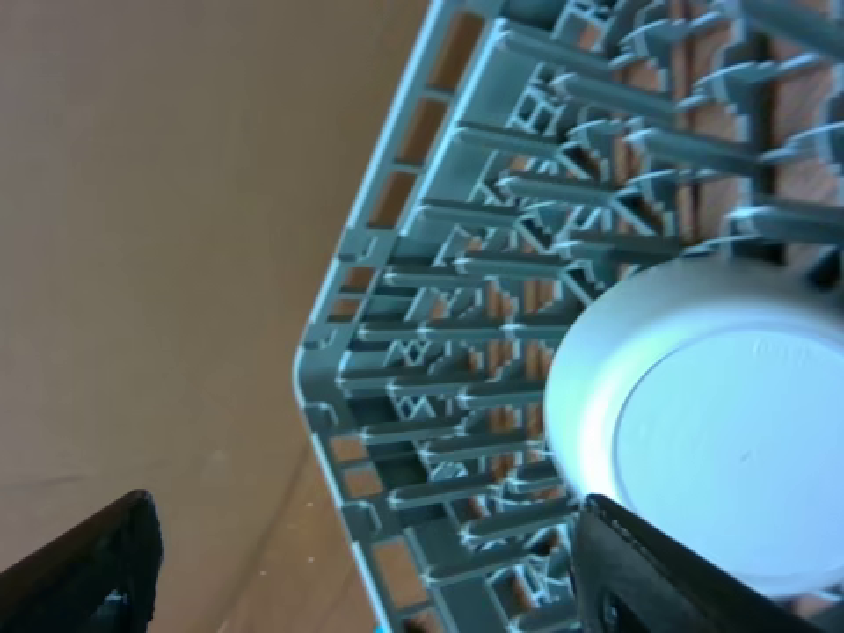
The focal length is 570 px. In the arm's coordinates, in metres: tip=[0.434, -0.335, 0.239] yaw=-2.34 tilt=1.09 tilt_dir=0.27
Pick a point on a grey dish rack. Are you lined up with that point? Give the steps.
Grey dish rack: at (554, 178)
Spot straight below the gripper: (801, 437)
Offset right in the image ≈ -0.117 m
Offset up in the image ≈ 0.112 m
Image right, in the arm's axes = (cos(yaw), sin(yaw)) = (cos(-2.34), sin(-2.34)) = (-0.696, -0.718)
Image up, in the arm's axes = (-sin(yaw), cos(yaw)) = (0.718, -0.696)
Move = offset right * image right + offset up * image up = -0.117 * (-0.696, -0.718) + 0.112 * (0.718, -0.696) = (0.162, 0.006) m
New position = tip + move = (0.434, -0.335) + (0.162, 0.006) = (0.596, -0.329) m
Distance to move = sqrt(0.162^2 + 0.006^2) = 0.162 m
Lined up (within 0.02 m)? 0.162 >= 0.02, so no
